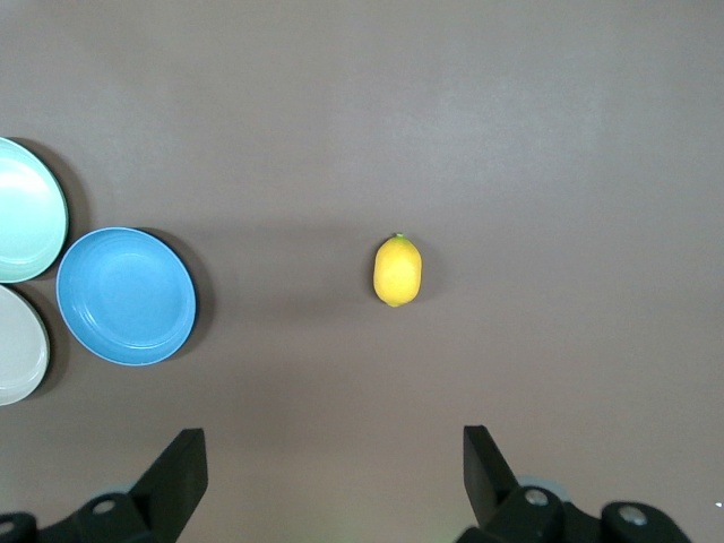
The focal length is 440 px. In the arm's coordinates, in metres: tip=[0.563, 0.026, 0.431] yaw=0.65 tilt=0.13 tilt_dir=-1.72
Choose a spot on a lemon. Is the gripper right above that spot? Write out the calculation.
Lemon: pixel (398, 260)
Where the gripper would land: (380, 259)
Gap right in the picture: about 0.023 m
Gap up in the picture: about 0.000 m
Picture right, in the arm's axes = (cos(yaw), sin(yaw)) = (cos(0.65), sin(0.65)) = (0.796, 0.605)
Picture up, in the arm's axes = (-sin(yaw), cos(yaw)) = (-0.605, 0.796)
Move = gap right * picture right + gap up * picture up = 0.023 * (0.796, 0.605) + 0.000 * (-0.605, 0.796) = (0.018, 0.014) m
Target = tip + move = (0.563, 0.026) + (0.018, 0.014) = (0.581, 0.040) m
Distance to move = sqrt(0.018^2 + 0.014^2) = 0.023 m
Lined up (within 0.02 m)? 0.023 >= 0.02, so no
